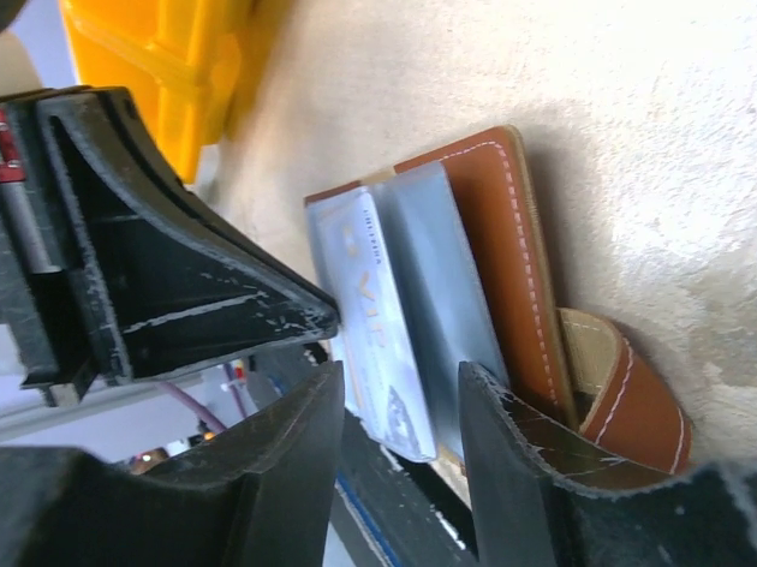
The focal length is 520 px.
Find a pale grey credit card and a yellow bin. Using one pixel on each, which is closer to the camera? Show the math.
Pale grey credit card: pixel (371, 347), depth ≈ 18.6 cm
Yellow bin: pixel (167, 43), depth ≈ 24.3 cm
Compare the depths: 18.6 < 24.3
Answer: pale grey credit card
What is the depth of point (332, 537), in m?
0.328
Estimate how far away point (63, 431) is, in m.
0.679
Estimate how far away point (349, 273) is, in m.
0.191
